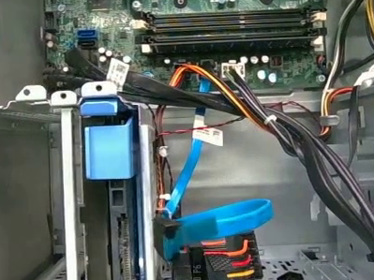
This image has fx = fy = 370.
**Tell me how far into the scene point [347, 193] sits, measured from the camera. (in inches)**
Depth: 9.1 in.

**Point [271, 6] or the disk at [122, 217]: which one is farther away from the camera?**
My answer is point [271, 6].

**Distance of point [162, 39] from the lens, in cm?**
31.3 cm or so.

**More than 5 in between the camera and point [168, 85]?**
Yes

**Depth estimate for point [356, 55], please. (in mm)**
333 mm or so.

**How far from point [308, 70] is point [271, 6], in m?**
Straight line: 0.064 m.

